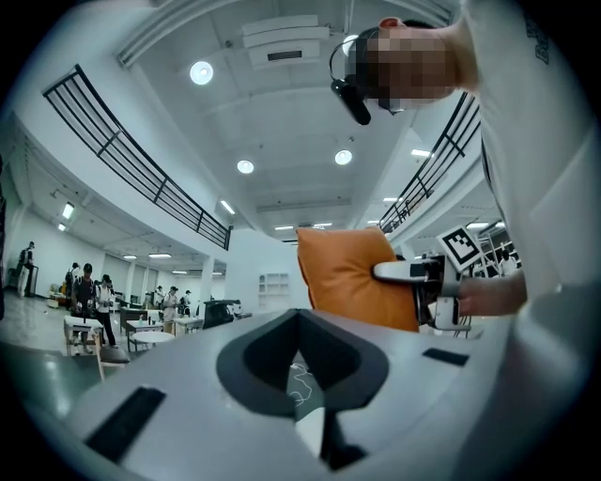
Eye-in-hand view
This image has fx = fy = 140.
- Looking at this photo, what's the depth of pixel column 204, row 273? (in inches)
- That's 143.4 inches.
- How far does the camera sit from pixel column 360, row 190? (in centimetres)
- 610.9 centimetres, roughly.
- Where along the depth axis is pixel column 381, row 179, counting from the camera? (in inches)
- Roughly 177.8 inches.
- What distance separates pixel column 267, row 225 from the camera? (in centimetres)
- It's about 948.8 centimetres away.
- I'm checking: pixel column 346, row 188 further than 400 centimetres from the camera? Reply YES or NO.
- YES
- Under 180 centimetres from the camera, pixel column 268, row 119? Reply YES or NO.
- NO
